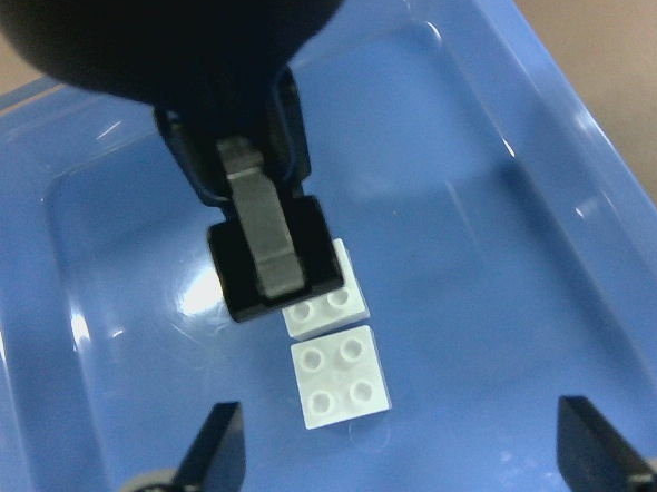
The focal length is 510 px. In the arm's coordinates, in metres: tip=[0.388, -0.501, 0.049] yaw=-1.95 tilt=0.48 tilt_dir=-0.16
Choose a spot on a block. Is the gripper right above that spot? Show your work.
Block: at (337, 366)
Where the gripper would land: (404, 417)
Offset right in the image ≈ -0.023 m
Offset up in the image ≈ 0.018 m
Image right, in the arm's axes = (cos(yaw), sin(yaw)) = (cos(-1.95), sin(-1.95)) = (-0.370, -0.929)
Image up, in the arm's axes = (-sin(yaw), cos(yaw)) = (0.929, -0.370)
Move = offset right · image right + offset up · image up = -0.023 · (-0.370, -0.929) + 0.018 · (0.929, -0.370) = (0.025, 0.015) m
Target = tip + move = (0.388, -0.501) + (0.025, 0.015) = (0.413, -0.486) m
Length of the move = √(0.025² + 0.015²) = 0.029 m
Lined up (within 0.02 m)? 0.029 ≥ 0.02, so no
